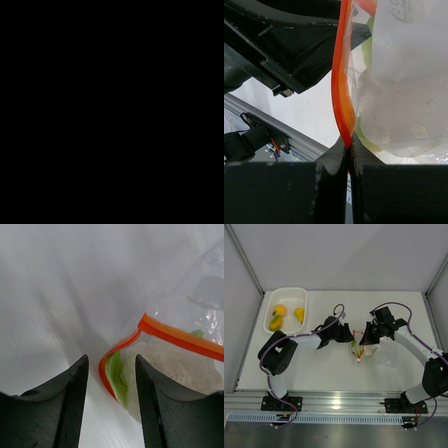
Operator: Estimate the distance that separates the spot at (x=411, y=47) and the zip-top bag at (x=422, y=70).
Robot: 29 millimeters.
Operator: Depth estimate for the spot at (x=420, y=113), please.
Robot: 220 millimeters.
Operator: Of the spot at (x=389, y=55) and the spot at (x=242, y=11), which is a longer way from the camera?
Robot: The spot at (x=389, y=55).
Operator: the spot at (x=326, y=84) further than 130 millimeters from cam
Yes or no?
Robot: Yes.
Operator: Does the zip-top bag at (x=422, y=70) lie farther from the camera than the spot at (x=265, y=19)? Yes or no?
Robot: Yes.
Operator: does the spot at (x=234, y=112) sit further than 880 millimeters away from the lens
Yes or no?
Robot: No.
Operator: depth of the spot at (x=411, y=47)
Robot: 198 millimeters.
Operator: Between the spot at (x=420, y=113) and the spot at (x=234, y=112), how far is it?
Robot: 639 millimeters.
